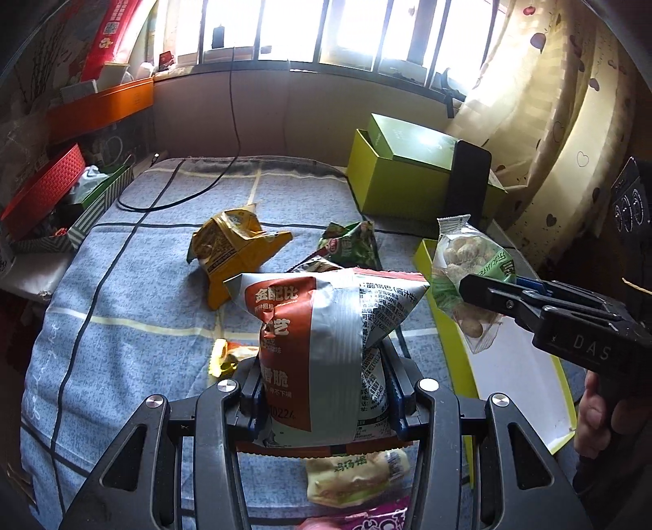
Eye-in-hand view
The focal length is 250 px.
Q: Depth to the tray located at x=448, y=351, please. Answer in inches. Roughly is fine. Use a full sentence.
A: The tray located at x=448, y=351 has a depth from the camera of 8 inches.
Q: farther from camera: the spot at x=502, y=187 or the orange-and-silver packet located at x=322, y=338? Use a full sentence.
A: From the camera's viewpoint, the farther of the spot at x=502, y=187 and the orange-and-silver packet located at x=322, y=338 is the spot at x=502, y=187.
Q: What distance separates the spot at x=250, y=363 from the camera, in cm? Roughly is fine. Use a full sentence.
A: The range from the camera to the spot at x=250, y=363 is 9 centimeters.
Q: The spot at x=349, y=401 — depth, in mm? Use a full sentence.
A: The z-distance from the camera to the spot at x=349, y=401 is 73 millimeters.
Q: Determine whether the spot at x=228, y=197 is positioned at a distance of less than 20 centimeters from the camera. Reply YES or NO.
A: NO.
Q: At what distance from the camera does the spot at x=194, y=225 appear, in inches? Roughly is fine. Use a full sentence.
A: The spot at x=194, y=225 has a depth from the camera of 12 inches.
